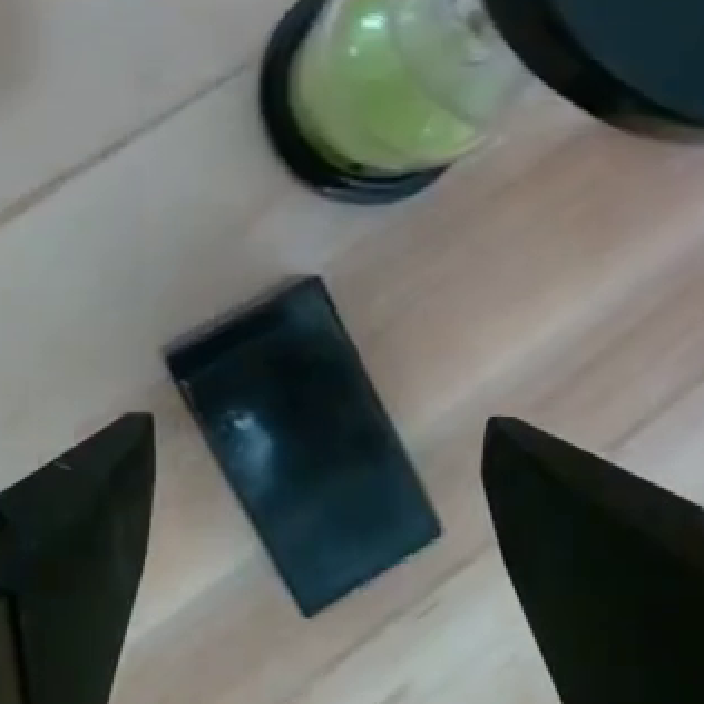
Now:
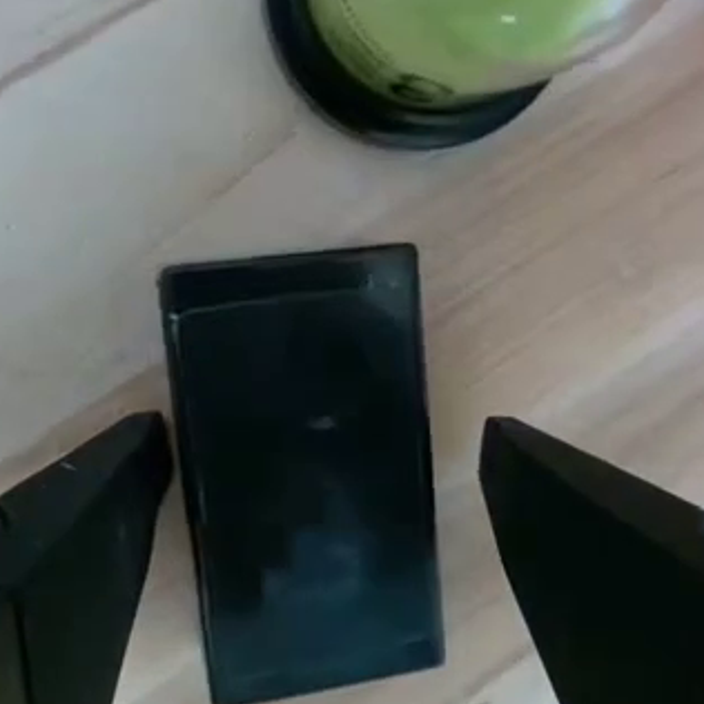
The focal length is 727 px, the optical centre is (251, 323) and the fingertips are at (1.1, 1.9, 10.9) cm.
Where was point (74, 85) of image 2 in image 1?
[132, 167]
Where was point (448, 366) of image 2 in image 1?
[399, 355]
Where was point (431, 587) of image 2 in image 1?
[421, 492]
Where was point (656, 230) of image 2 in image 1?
[540, 254]
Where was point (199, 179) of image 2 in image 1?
[221, 225]
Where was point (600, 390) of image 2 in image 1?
[504, 373]
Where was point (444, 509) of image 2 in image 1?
[414, 448]
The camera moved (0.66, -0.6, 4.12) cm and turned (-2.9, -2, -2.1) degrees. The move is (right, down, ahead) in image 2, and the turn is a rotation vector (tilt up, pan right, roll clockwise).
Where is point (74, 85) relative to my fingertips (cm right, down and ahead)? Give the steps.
Same point in image 1: (132, 167)
Lens distortion: small
With the camera's turn undone = (132, 167) rotated by (2.9, 2, 2.1) degrees = (163, 125)
Disparity in x = 163 - 74 = 89 px
Pixels from centre = 163 - 251 = -88 px
Depth = (focal length * move right - pixels from centre * move ahead) / disparity = (727 * 0.66 - (-88) * 4.12) / 89 = (479.82 - (-362.56)) / 89 = 842.38 / 89 = 9.5 cm
Right of the camera = (x - centre x) * depth / focal length = (74 - 251) * 9.5 / 727 = -2.3 cm
Down from the camera = (y - centre y) * depth / focal length = (85 - 323) * 9.5 / 727 = -3.1 cm
From the fingertips = (right, down, depth) - fingertips = (-2.3, -3.1, 9.5) - (1.1, 1.9, 10.9) = (-3.4, -5.0, -1.4) cm
Between the fingers? no
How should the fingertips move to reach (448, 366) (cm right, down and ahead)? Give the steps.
Same point in image 1: (399, 355)
Lens distortion: small
With the camera's turn undone = (399, 355) rotated by (2.9, 2, 2.1) degrees = (425, 324)
Disparity in y = 324 - 366 = -42 px
Pixels from centre = 324 - 323 = 1 px
Depth = (focal length * move down - pixels from centre * move ahead) / disparity = (727 * (-0.6) - 1 * 4.12) / (-42) = (-436.2 - 4.12) / (-42) = -440.32 / (-42) = 10.5 cm
Right of the camera = (x - centre x) * depth / focal length = (448 - 251) * 10.5 / 727 = 2.8 cm
Down from the camera = (y - centre y) * depth / focal length = (366 - 323) * 10.5 / 727 = 0.6 cm
From the fingertips = (right, down, depth) - fingertips = (2.8, 0.6, 10.5) - (1.1, 1.9, 10.9) = (1.7, -1.3, -0.4) cm
Between the fingers? maybe
